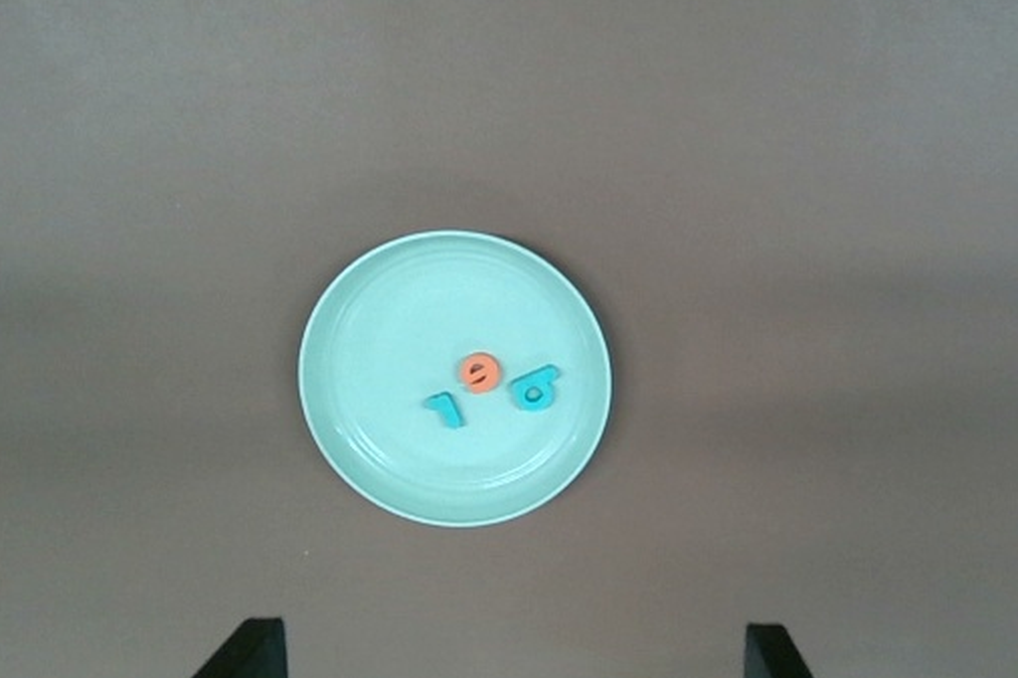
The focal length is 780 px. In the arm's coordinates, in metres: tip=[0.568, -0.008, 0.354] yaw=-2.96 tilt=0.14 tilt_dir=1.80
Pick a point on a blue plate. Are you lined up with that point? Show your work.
Blue plate: pixel (455, 373)
Where the gripper would land: (548, 311)
Error right in the image ≈ -0.062 m
Error up in the image ≈ -0.042 m
Image right, in the arm's axes = (cos(yaw), sin(yaw)) = (cos(-2.96), sin(-2.96)) = (-0.984, -0.181)
Image up, in the arm's axes = (-sin(yaw), cos(yaw)) = (0.181, -0.984)
Move = error right · image right + error up · image up = -0.062 · (-0.984, -0.181) + (-0.042) · (0.181, -0.984) = (0.053, 0.053) m
Target = tip + move = (0.568, -0.008) + (0.053, 0.053) = (0.621, 0.045) m
Length of the move = √(0.053² + 0.053²) = 0.075 m
Lined up (within 0.02 m)? 0.075 ≥ 0.02, so no
